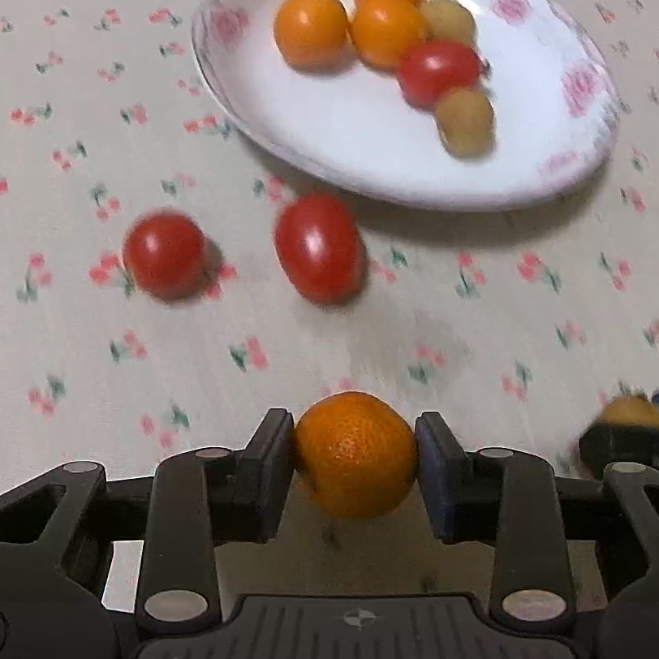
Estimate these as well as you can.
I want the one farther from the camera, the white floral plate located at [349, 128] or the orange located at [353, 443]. The white floral plate is the farther one.
